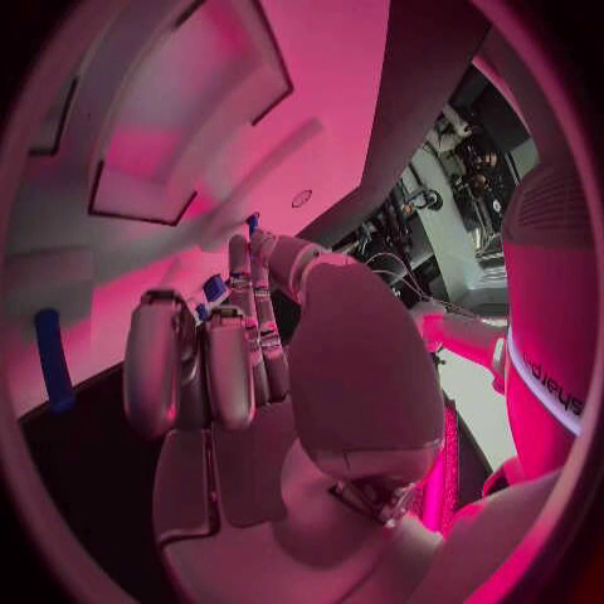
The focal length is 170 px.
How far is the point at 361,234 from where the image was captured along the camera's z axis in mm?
1306

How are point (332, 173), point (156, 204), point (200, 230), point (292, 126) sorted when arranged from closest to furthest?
point (156, 204)
point (292, 126)
point (200, 230)
point (332, 173)

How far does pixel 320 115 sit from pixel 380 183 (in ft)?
0.87

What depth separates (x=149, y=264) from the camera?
89 millimetres

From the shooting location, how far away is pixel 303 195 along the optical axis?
0.487ft

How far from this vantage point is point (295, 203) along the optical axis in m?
0.15

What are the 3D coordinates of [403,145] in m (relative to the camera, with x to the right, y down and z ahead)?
(0.147, -0.175, 0.169)

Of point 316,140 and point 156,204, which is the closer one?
point 156,204

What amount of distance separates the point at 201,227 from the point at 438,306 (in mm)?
566

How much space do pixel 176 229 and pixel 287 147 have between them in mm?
80

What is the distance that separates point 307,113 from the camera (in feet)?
0.24

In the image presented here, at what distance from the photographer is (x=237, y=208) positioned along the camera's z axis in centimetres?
10.4

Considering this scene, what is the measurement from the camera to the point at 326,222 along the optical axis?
0.30 m

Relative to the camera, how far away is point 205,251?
0.12 m

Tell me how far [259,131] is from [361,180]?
0.639 ft

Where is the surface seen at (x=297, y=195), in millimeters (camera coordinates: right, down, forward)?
(0, -77, 142)

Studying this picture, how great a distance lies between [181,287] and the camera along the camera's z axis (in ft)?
0.47

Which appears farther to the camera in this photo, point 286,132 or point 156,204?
point 286,132

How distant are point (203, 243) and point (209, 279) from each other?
0.196 feet

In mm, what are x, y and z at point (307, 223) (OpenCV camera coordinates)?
(15, -91, 235)

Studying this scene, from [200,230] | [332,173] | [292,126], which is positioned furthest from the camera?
[332,173]

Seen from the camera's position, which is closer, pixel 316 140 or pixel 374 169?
pixel 316 140

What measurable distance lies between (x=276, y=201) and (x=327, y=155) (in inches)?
2.10
